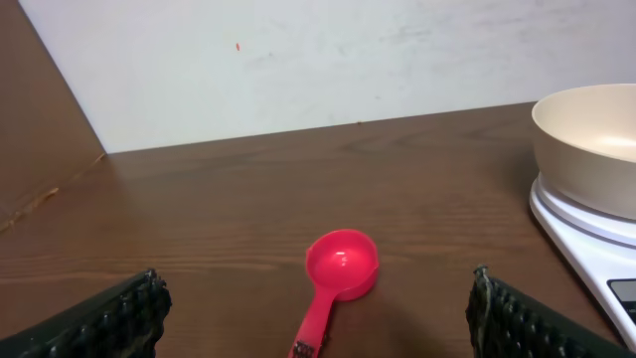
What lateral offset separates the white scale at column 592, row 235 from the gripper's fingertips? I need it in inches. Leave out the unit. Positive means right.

8.9

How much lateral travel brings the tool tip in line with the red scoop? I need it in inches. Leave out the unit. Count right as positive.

0.9

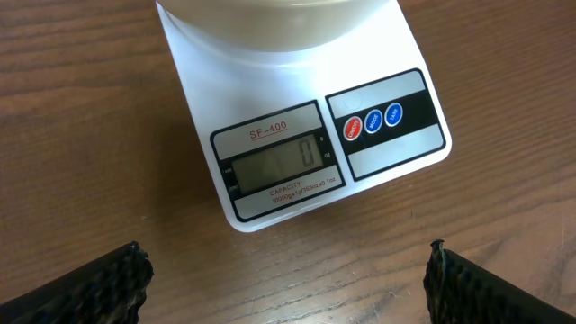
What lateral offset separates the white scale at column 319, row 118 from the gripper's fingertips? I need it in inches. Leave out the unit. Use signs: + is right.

0.7

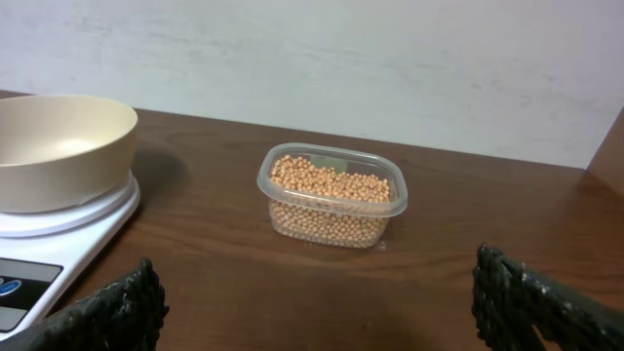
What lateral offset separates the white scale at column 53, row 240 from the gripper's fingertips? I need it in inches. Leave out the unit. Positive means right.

-9.1

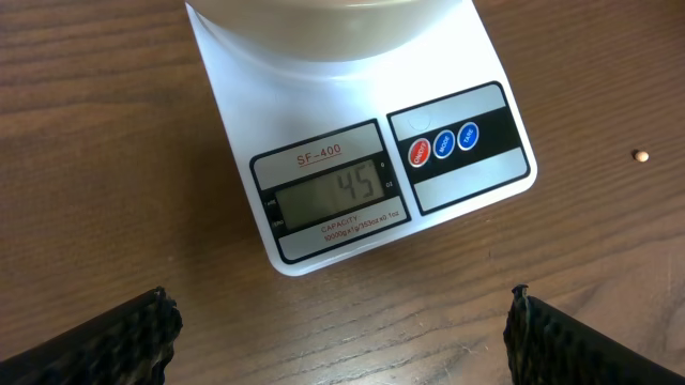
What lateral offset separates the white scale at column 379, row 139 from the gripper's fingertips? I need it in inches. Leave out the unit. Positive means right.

0.7

